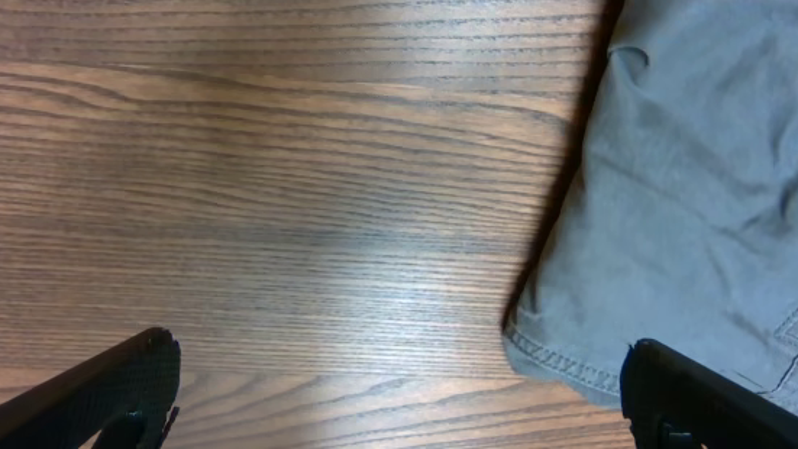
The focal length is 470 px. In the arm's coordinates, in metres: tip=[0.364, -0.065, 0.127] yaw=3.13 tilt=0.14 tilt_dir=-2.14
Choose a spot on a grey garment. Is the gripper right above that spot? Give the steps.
Grey garment: at (703, 258)
Spot straight below the gripper: (381, 166)
Error right in the picture ≈ 0.161 m
Error up in the picture ≈ -0.046 m
Picture right, in the arm's axes = (cos(yaw), sin(yaw)) = (cos(3.13), sin(3.13)) = (-1.000, 0.012)
Picture up, in the arm's axes = (-sin(yaw), cos(yaw)) = (-0.012, -1.000)
Move = error right × picture right + error up × picture up = 0.161 × (-1.000, 0.012) + (-0.046) × (-0.012, -1.000) = (-0.160, 0.048) m
Target = tip + move = (0.364, -0.065) + (-0.160, 0.048) = (0.204, -0.017) m
Distance to move = √((-0.160)² + 0.048²) = 0.167 m
Lined up (within 0.02 m)? 0.167 ≥ 0.02, so no
